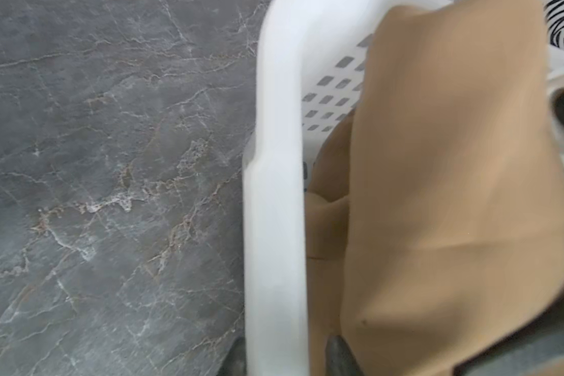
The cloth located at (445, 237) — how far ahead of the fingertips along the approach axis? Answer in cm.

0.7 cm

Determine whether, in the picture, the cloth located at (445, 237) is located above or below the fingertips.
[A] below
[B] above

B

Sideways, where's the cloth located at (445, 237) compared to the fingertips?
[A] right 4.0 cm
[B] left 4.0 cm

A

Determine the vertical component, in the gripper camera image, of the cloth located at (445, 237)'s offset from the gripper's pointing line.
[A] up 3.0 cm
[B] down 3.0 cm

A

